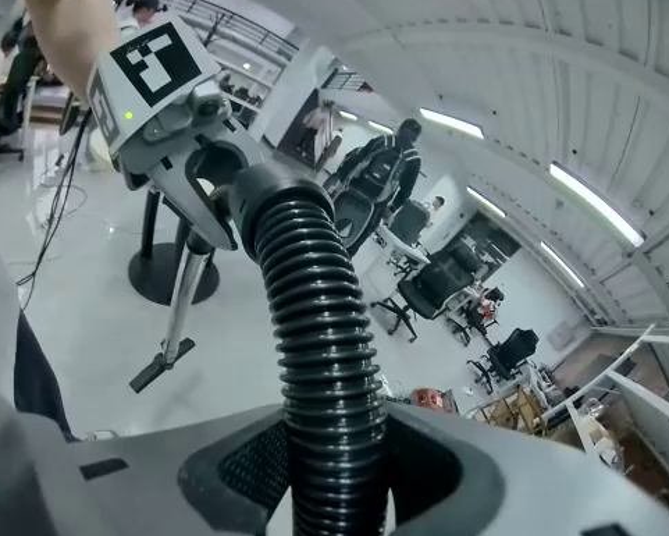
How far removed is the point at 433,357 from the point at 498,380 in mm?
2419

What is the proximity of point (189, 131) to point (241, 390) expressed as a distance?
1.048 meters

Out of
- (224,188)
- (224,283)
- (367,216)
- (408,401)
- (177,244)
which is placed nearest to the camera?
(224,188)

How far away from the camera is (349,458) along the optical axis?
0.214 feet

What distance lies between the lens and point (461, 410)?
5.777 feet

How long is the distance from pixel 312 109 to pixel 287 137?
3.277ft

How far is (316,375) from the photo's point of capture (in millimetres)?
78

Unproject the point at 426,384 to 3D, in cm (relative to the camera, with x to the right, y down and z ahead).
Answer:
(90.7, 113.0, 176.3)

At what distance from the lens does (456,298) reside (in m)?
3.987

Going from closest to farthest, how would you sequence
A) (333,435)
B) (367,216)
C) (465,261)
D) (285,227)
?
(333,435)
(285,227)
(367,216)
(465,261)

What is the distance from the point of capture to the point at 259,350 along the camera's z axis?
1.099 m

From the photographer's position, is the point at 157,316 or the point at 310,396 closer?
the point at 310,396

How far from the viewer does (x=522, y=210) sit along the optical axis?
12.105ft

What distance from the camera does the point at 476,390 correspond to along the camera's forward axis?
91.27 inches

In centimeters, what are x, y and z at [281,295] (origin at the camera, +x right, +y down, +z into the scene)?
(-2.4, 1.2, 9.2)

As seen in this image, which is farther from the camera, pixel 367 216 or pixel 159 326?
pixel 367 216

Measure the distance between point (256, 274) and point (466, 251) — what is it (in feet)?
7.203

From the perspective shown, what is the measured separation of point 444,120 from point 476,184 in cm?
265.8

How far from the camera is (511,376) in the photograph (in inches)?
90.33

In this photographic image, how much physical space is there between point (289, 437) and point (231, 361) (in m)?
1.086

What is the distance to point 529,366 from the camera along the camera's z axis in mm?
2564

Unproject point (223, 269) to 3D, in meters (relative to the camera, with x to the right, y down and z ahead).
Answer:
(-0.784, -0.006, 1.406)

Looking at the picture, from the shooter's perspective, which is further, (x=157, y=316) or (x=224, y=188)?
(x=157, y=316)
